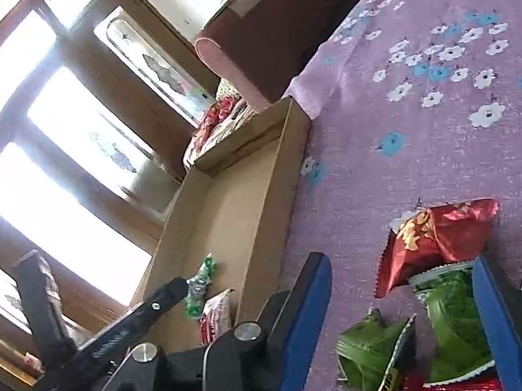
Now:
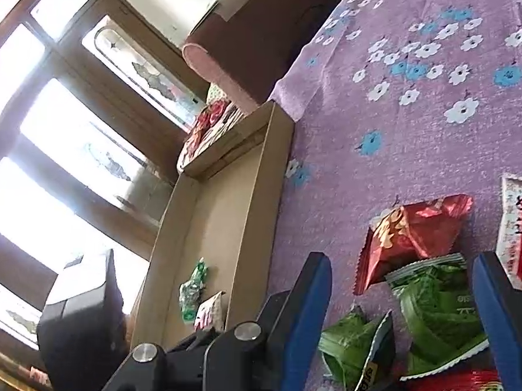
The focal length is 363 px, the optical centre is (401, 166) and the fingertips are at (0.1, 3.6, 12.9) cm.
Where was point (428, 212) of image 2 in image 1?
[455, 215]
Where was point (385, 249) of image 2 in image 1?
[410, 252]
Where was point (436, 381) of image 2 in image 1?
[452, 388]
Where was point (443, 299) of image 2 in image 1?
[469, 304]
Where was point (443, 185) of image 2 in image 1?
[468, 189]
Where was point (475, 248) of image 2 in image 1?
[501, 253]
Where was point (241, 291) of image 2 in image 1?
[252, 289]
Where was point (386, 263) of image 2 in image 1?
[410, 266]
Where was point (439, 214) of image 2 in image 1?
[466, 217]
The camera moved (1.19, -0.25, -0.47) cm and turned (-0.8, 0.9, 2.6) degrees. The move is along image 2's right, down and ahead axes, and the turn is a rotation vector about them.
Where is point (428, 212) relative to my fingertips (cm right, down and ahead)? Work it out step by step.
Same point in image 1: (455, 215)
Lens distortion: small
Corrected for the turn = (455, 215) rotated by (0.8, -0.9, -2.6) degrees = (451, 207)
Parallax in x = 451 - 428 = 23 px
Pixels from centre = 451 - 401 = 50 px
Depth = (focal length * move right - pixels from centre * move ahead) / parallax = (363 * 1.19 - 50 * (-0.47)) / 23 = (431.97 - (-23.5)) / 23 = 455.47 / 23 = 19.8 cm
Right of the camera = (x - centre x) * depth / focal length = (428 - 401) * 19.8 / 363 = 1.5 cm
Down from the camera = (y - centre y) * depth / focal length = (212 - 166) * 19.8 / 363 = 2.5 cm
Offset = (right, down, depth) - fingertips = (1.5, 2.5, 19.8) - (0.1, 3.6, 12.9) = (1.4, -1.1, 6.9) cm
Would the fingertips close on that exact spot? no
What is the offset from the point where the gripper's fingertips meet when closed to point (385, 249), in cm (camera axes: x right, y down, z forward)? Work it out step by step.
Same point in image 1: (410, 252)
Lens distortion: small
Corrected for the turn = (410, 252) rotated by (0.8, -0.9, -2.6) degrees = (408, 246)
Parallax in x = 408 - 385 = 23 px
Pixels from centre = 408 - 401 = 7 px
Depth = (focal length * move right - pixels from centre * move ahead) / parallax = (363 * 1.19 - 7 * (-0.47)) / 23 = (431.97 - (-3.29)) / 23 = 435.26 / 23 = 18.9 cm
Right of the camera = (x - centre x) * depth / focal length = (385 - 401) * 18.9 / 363 = -0.8 cm
Down from the camera = (y - centre y) * depth / focal length = (249 - 166) * 18.9 / 363 = 4.3 cm
Offset = (right, down, depth) - fingertips = (-0.8, 4.3, 18.9) - (0.1, 3.6, 12.9) = (-0.9, 0.7, 6.0) cm
Would the fingertips close on that exact spot? no
